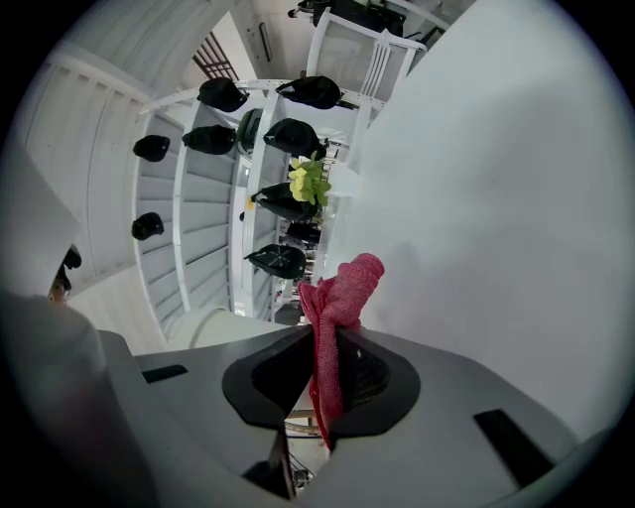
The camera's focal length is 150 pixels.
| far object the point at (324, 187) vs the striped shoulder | not in view |
| cloth (x, y) | (336, 309) |
